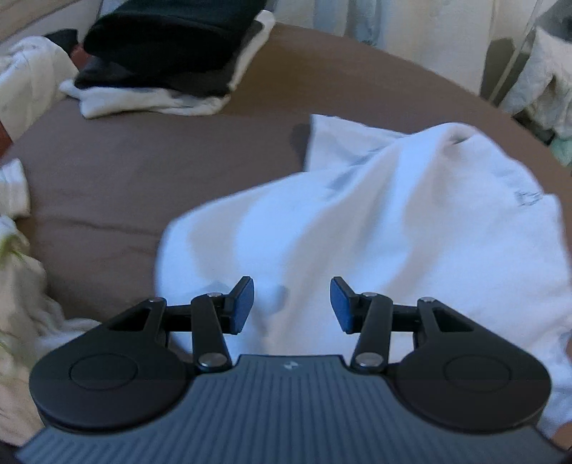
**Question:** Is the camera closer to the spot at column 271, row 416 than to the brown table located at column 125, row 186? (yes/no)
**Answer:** yes

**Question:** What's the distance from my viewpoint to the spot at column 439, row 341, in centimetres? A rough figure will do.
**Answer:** 6cm

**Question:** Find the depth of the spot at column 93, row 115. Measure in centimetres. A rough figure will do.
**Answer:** 28cm

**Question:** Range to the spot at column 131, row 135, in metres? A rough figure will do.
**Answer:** 0.29m

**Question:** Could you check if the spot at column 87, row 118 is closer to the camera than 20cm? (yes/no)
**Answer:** no

